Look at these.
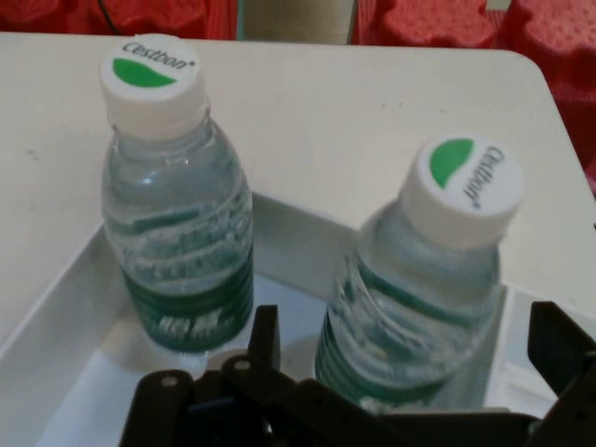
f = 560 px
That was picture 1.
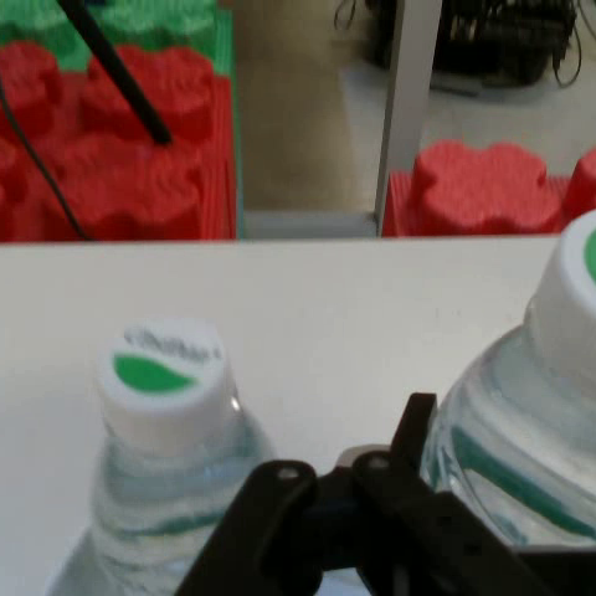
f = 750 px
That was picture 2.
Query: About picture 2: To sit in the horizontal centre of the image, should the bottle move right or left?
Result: right
